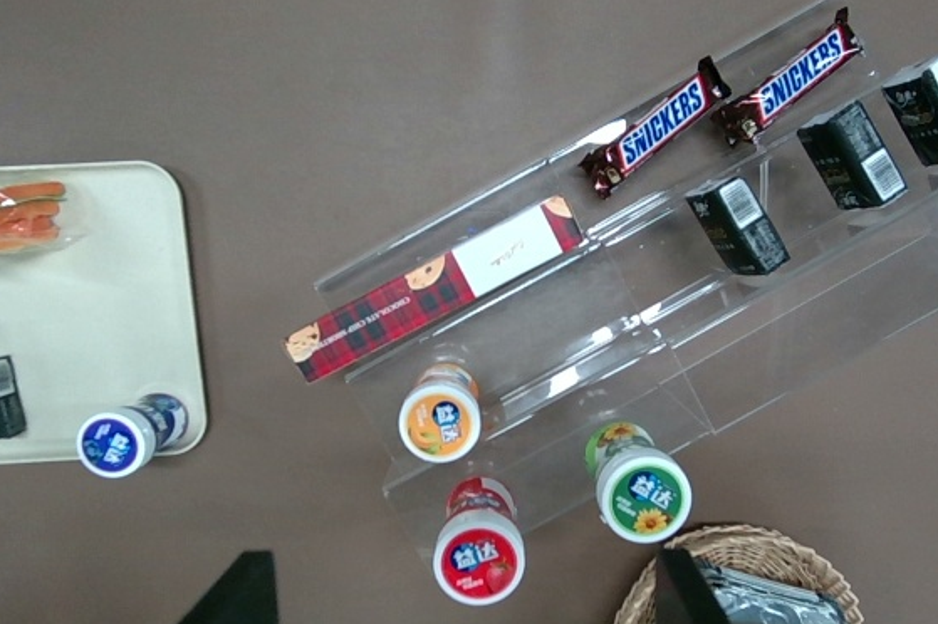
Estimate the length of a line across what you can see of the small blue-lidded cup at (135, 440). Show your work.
True size: about 4.9 cm
Edges: (122, 408), (145, 464)
Size in pixels = sqrt((145 - 122)^2 + (464 - 408)^2) = 61 px
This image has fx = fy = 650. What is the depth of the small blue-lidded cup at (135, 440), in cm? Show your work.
Depth = focal length * true size / size in pixels = 650 * 4.9 / 61 = 52.2 cm
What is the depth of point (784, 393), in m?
0.466
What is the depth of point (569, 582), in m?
0.635
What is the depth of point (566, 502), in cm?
46.8
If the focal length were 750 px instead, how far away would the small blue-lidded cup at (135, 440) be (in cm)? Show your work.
Depth = focal length * true size / size in pixels = 750 * 4.9 / 61 = 60.2 cm
